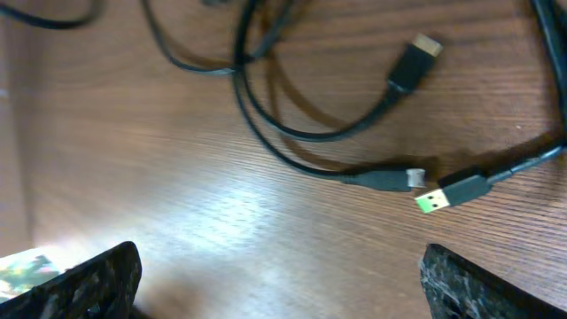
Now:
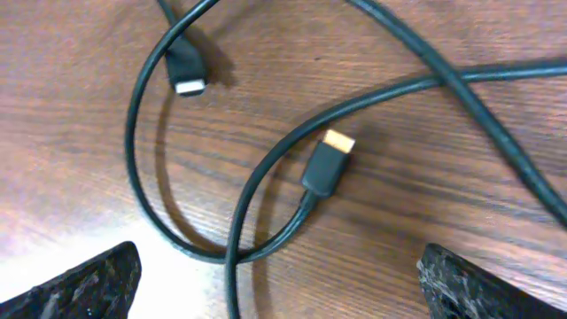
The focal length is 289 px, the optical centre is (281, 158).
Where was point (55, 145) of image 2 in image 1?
[144, 77]
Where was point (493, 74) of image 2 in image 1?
out of view
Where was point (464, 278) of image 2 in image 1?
on the gripper
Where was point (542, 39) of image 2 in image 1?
out of view
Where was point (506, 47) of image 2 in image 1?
out of view
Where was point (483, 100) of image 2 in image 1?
out of view
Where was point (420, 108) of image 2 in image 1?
out of view
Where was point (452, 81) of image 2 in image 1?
out of view
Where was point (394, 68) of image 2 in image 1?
out of view
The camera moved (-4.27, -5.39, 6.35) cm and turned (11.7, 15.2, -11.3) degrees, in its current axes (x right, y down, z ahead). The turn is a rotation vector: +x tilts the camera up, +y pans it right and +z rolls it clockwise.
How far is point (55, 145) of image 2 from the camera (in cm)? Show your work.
Same point in image 1: (144, 77)
Lens distortion: small
Corrected for the turn = (144, 77) rotated by (-11.7, -15.2, 11.3) degrees = (61, 93)
Disparity in y = 93 - 145 = -52 px
Pixels from centre = 93 - 158 = -65 px
Depth = (focal length * move down - pixels from centre * move ahead) / disparity = (289 * (-5.39) - (-65) * 6.35) / (-52) = (-1557.71 - (-412.75)) / (-52) = -1144.96 / (-52) = 22.0 cm
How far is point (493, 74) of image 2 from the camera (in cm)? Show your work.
Same point in image 1: out of view, so can't triangulate
Estimated depth ≈ 11.2 cm
